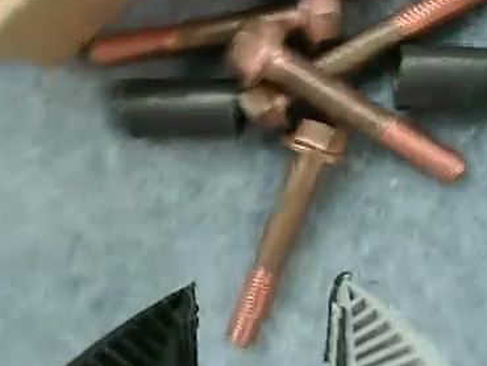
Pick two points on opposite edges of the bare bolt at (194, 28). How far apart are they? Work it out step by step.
Physical span ~ 7.3 cm
Edges: (97, 39), (342, 12)
Span in the image = sqrt((342 - 97)**2 + (39 - 12)**2) = 246 px
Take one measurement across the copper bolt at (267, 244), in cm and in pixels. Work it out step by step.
Physical span ~ 7.2 cm
Edges: (227, 331), (324, 125)
Span in the image = sqrt((324 - 227)**2 + (331 - 125)**2) = 228 px
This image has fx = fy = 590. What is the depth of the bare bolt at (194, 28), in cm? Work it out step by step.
Depth = focal length * physical span / span in the image = 590 * 7.3 / 246 = 17.5 cm
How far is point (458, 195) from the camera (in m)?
0.176
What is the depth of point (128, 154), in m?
0.190
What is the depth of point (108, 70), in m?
0.188
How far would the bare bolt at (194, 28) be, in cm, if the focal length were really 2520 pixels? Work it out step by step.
Depth = focal length * physical span / span in the image = 2520 * 7.3 / 246 = 74.8 cm
